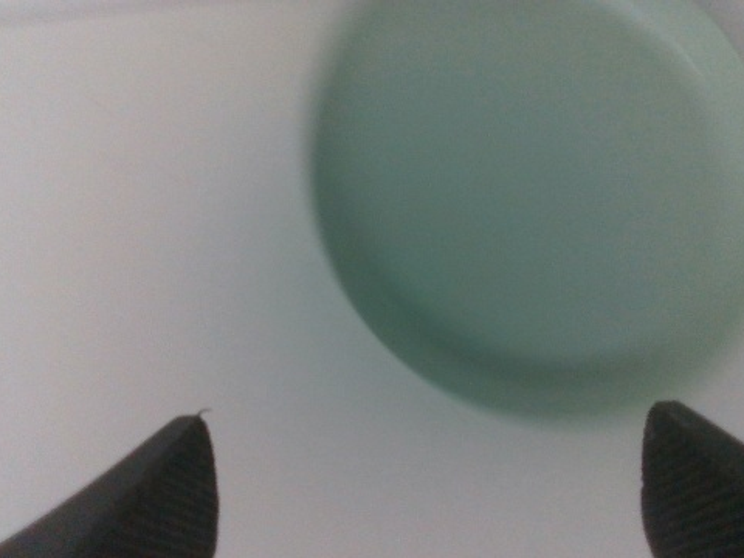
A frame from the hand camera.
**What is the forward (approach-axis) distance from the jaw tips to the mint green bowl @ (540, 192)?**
Around 18.1 cm to go.

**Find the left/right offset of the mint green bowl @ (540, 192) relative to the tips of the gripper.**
It comes to 5.1 cm to the right.

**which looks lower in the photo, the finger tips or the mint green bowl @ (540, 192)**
In the photo, the finger tips appear lower than the mint green bowl @ (540, 192).

